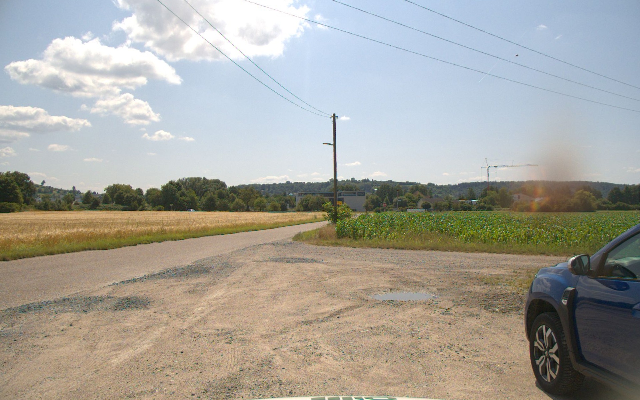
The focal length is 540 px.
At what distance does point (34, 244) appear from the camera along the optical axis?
18.0m

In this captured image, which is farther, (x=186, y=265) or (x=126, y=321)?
(x=186, y=265)

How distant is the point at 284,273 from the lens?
12789 mm

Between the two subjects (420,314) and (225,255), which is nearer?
(420,314)

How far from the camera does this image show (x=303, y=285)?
10.9 meters

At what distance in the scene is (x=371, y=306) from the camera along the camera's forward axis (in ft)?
28.3

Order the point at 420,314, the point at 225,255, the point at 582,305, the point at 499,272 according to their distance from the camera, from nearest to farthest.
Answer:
the point at 582,305
the point at 420,314
the point at 499,272
the point at 225,255

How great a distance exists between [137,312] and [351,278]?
5.23m

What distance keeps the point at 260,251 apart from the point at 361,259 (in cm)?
428

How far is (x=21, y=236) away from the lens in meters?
17.7

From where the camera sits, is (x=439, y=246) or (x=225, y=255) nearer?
(x=225, y=255)

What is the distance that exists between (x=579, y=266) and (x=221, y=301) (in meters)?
6.24

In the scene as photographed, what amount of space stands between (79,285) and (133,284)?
1034mm

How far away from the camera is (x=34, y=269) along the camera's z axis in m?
12.7

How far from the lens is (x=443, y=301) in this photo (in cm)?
912

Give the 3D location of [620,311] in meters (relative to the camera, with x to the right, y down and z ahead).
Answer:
(2.11, 0.78, 3.85)

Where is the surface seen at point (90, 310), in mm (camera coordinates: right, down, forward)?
(-3481, 1613, 7990)

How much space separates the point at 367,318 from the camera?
7.78m

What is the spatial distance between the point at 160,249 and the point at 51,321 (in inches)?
465

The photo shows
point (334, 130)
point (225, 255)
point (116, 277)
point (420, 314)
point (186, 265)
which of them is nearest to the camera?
point (420, 314)

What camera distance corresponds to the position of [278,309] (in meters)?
8.47

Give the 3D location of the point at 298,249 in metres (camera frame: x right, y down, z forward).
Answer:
(-0.99, 1.84, 19.80)

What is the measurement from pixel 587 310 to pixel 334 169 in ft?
121
